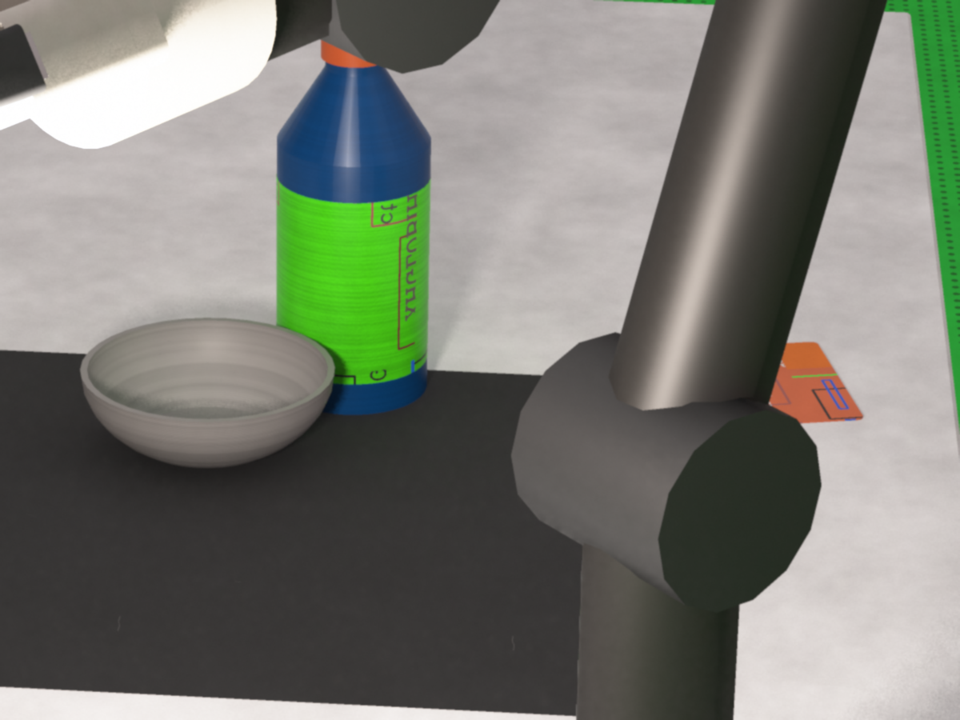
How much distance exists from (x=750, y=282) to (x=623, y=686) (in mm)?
143

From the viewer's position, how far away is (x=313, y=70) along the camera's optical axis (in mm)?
2223

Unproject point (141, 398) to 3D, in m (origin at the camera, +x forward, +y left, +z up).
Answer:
(1.799, 0.150, -0.017)

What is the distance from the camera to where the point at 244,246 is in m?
1.990

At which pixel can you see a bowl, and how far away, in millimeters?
(207, 389), 1812 millimeters

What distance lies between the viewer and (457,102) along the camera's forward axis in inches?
85.90

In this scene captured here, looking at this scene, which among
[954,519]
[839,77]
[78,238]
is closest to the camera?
[839,77]

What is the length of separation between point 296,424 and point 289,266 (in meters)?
0.091

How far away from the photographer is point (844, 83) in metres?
1.259

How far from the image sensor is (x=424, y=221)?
1798 mm

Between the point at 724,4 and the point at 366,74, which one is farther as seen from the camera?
the point at 366,74

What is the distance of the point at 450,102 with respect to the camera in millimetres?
2182

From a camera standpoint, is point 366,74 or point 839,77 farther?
point 366,74

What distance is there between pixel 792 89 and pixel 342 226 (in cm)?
54.6

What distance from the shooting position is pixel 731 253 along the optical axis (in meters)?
1.264

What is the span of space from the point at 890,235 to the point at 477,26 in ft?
2.638

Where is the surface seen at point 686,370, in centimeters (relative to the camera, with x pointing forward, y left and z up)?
(127.3, -6.5, -0.3)

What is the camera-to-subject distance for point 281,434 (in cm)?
173.6
